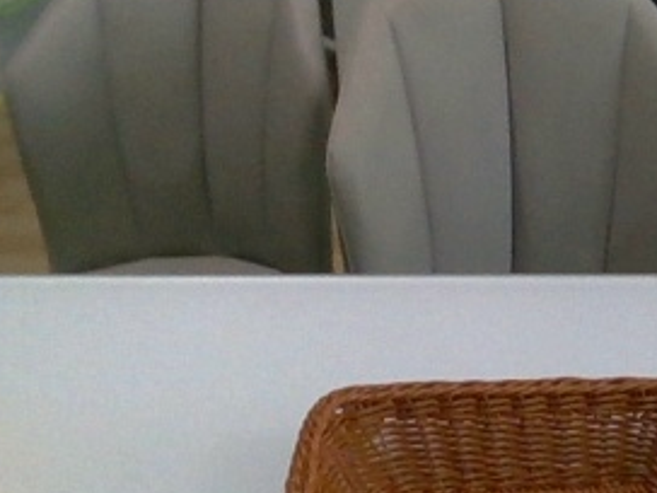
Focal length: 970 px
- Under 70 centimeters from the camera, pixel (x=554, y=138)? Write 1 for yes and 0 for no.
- 0
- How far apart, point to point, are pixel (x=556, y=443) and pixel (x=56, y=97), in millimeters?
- 1069 millimeters.
